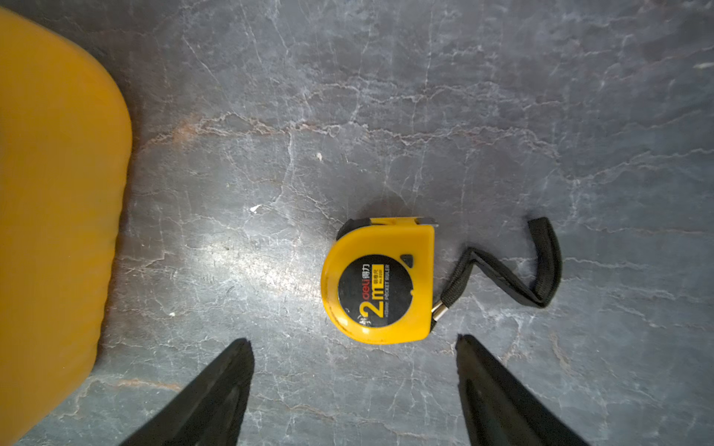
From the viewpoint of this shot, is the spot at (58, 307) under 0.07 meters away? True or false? false
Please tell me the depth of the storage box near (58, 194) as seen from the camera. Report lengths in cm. approx. 11.1 centimeters
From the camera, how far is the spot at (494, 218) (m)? approx. 0.132 meters
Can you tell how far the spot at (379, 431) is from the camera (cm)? approx. 16.9 centimeters
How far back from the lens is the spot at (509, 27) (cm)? approx. 11.4 centimeters
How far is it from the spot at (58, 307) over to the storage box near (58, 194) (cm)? approx. 6.2 centimeters
